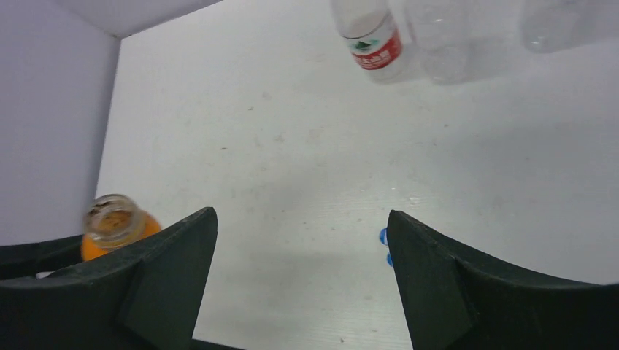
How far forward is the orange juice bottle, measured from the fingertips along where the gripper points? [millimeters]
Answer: 39
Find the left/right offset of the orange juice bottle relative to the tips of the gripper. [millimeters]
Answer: 136 to the left
